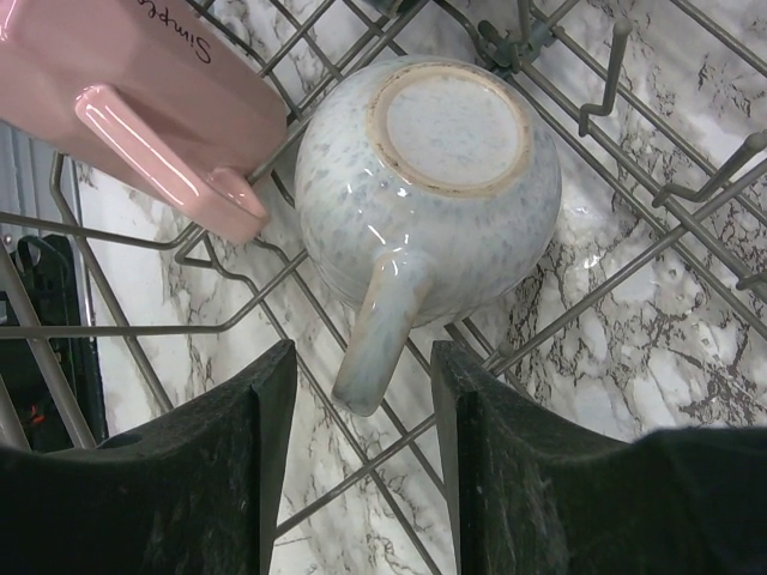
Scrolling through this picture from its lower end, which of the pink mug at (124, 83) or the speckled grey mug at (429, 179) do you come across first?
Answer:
the speckled grey mug
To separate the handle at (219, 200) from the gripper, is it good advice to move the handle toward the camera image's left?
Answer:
yes
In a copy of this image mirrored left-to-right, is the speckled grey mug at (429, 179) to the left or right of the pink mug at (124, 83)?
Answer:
left
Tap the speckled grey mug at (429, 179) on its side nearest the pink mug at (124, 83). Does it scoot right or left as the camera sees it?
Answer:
right
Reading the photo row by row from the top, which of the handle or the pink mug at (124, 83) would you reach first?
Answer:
the pink mug
